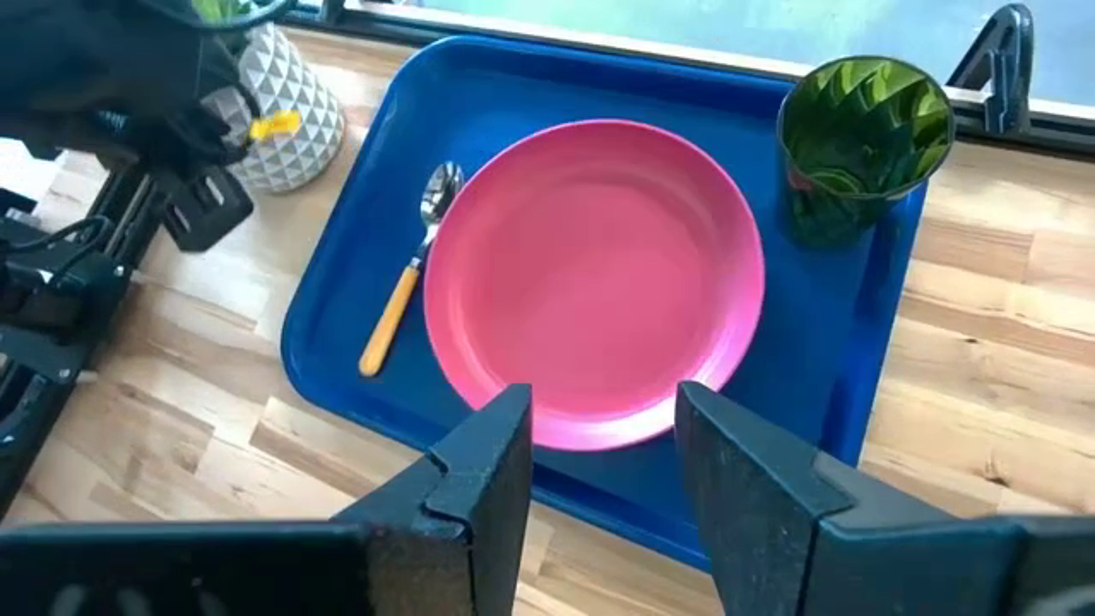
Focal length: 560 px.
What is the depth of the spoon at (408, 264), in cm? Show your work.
Actual size ≈ 19.5 cm
Opposite edges: (360, 372), (454, 163)
Size in pixels = sqrt((454 - 360)^2 + (372 - 163)^2) = 229 px
Distance = focal length * actual size / size in pixels = 560 * 19.5 / 229 = 47.7 cm
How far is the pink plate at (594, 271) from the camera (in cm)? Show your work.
Actual size ≈ 24.9 cm
Opposite edges: (455, 204), (738, 363)
Size in pixels = sqrt((738 - 455)^2 + (363 - 204)^2) = 325 px
Distance = focal length * actual size / size in pixels = 560 * 24.9 / 325 = 42.9 cm
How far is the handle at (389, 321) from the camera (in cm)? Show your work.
Actual size ≈ 10.0 cm
Opposite edges: (364, 375), (416, 268)
Size in pixels = sqrt((416 - 364)^2 + (375 - 268)^2) = 119 px
Distance = focal length * actual size / size in pixels = 560 * 10.0 / 119 = 47.1 cm
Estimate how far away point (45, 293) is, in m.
0.505
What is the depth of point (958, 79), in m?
0.451
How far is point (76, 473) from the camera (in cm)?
52.2
